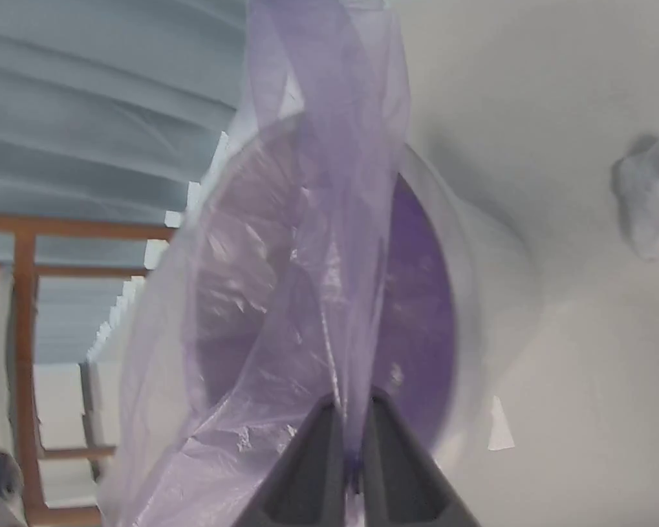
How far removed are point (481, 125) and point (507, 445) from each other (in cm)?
33.8

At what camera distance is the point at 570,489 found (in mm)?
244

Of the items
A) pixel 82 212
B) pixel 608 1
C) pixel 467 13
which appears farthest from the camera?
pixel 82 212

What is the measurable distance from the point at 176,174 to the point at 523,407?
0.74 meters

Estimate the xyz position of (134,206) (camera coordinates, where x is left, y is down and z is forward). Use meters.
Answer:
(0.484, -0.130, 0.763)

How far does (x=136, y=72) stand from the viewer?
398mm

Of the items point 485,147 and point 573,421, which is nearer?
point 573,421

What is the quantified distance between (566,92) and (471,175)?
130 mm

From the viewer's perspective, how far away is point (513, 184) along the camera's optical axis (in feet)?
0.97

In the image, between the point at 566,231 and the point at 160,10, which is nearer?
the point at 566,231

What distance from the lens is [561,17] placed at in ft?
0.78

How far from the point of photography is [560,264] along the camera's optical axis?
266 mm

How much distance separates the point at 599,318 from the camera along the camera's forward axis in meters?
0.24

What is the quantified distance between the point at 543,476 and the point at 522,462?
2.7cm

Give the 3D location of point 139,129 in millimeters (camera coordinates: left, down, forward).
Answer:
(359, -239, 550)

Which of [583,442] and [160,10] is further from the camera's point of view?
[160,10]

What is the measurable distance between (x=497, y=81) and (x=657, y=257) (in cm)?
23.7

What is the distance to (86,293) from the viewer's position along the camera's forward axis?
125.1 cm

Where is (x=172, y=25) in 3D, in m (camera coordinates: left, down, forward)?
(0.226, -0.321, 0.375)

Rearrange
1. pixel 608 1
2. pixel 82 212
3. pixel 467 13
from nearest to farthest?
pixel 608 1 → pixel 467 13 → pixel 82 212

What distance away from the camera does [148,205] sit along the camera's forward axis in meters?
0.78

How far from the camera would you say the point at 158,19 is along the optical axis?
1.172 feet

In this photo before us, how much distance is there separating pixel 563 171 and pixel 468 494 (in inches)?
14.15
